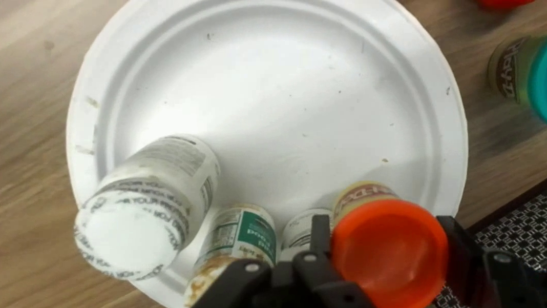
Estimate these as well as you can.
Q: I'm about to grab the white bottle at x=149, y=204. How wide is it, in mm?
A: 43 mm
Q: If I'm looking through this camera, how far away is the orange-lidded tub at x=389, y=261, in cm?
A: 15.0 cm
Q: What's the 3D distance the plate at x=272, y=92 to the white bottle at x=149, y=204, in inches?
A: 3.9 in
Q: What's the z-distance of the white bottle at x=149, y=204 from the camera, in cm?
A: 14.2 cm
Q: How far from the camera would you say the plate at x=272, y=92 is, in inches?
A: 8.3 in
